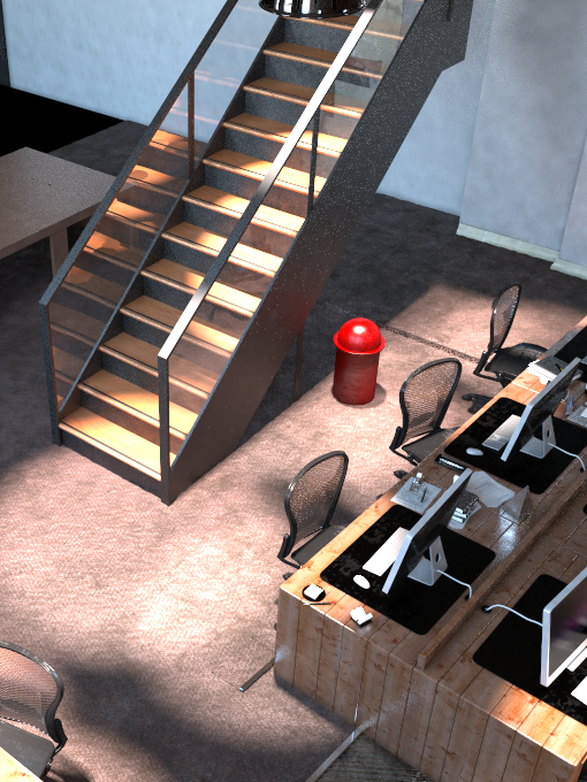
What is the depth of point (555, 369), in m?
7.418
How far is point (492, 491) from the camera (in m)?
6.417
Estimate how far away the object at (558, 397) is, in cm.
714.9
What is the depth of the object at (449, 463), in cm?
661.0
